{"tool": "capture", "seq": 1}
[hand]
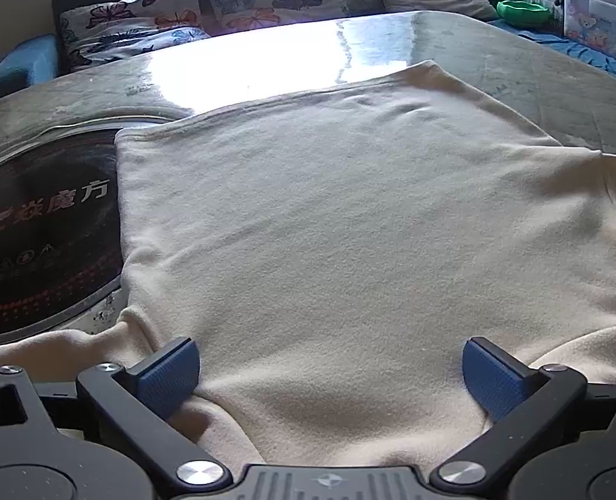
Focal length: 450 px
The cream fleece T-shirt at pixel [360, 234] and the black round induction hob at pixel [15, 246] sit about 20.9cm from each other.
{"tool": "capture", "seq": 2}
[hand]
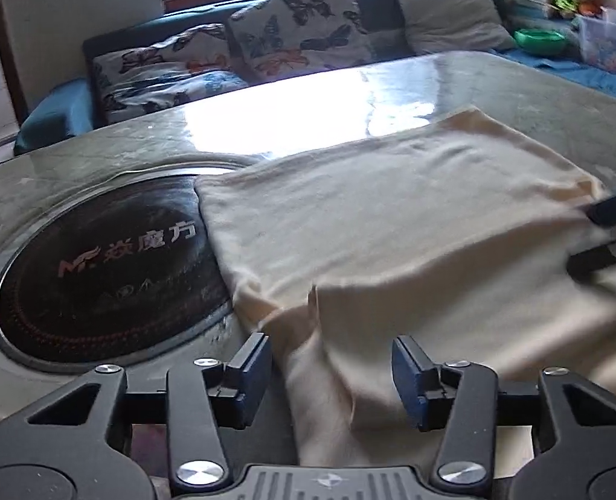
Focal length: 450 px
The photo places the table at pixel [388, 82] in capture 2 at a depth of 57.3cm.
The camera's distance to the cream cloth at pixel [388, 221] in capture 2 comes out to 28.9cm.
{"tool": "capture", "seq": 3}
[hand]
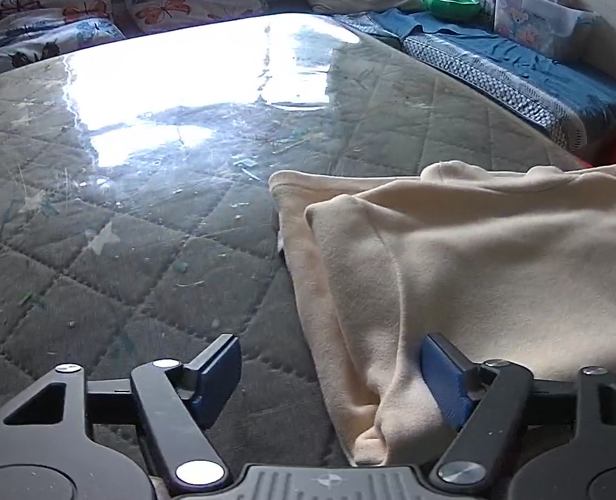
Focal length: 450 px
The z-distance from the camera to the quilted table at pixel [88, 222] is 23.6cm.
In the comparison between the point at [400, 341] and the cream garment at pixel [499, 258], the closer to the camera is the point at [400, 341].
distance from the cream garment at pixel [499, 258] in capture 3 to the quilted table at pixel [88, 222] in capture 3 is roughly 21.8cm
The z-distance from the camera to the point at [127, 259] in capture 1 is 19.7cm.
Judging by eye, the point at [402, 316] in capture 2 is 20.5cm from the camera.
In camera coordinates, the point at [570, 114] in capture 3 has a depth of 116.9cm.
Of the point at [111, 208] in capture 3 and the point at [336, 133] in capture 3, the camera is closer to the point at [111, 208] in capture 3.
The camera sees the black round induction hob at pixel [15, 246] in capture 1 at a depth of 23.8cm.
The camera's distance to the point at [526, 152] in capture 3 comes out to 32.5cm.
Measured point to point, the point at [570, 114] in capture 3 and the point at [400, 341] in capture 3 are 134.6cm apart.
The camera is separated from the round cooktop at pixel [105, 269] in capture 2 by 30.0cm.
